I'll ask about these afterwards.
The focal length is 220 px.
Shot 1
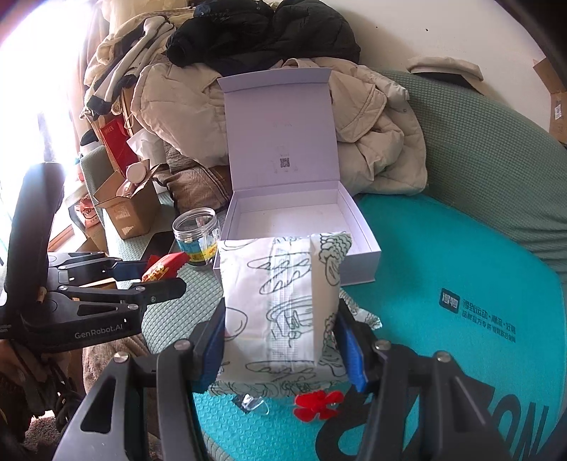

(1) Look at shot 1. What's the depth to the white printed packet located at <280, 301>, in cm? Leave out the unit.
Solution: 9.8
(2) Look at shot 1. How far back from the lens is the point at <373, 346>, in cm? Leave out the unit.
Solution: 7.6
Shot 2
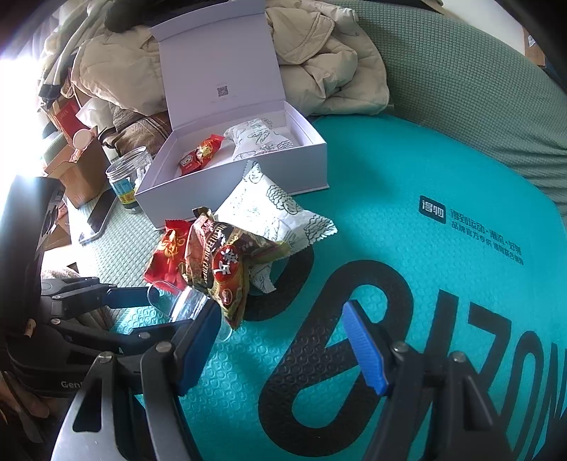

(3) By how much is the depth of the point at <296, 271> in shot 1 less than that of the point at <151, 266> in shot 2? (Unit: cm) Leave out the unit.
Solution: 8.2
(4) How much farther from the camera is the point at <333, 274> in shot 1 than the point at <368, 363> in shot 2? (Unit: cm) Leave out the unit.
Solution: 2.9
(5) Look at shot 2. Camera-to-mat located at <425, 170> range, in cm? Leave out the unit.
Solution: 26.6
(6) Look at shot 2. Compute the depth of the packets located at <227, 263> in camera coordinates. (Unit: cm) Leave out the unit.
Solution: 14.8
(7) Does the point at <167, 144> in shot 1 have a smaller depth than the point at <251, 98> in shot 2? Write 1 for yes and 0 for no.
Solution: 0
